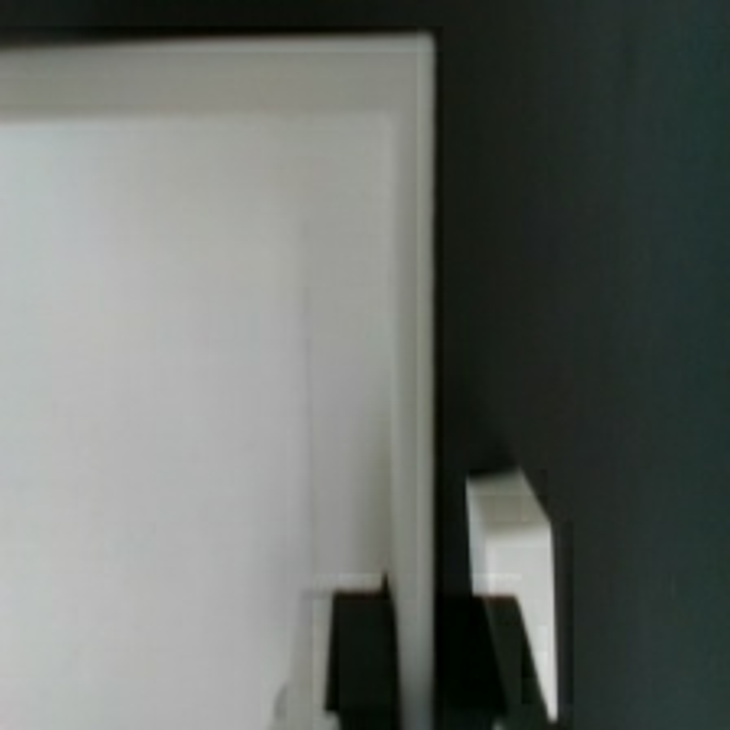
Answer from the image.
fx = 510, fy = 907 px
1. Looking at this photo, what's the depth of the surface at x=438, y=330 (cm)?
18.2
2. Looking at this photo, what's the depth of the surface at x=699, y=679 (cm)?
20.0
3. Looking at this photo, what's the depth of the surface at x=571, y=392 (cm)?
18.6
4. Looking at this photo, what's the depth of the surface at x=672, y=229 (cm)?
17.9
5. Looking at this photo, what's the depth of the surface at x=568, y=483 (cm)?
19.0
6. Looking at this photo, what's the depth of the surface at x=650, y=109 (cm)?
17.4
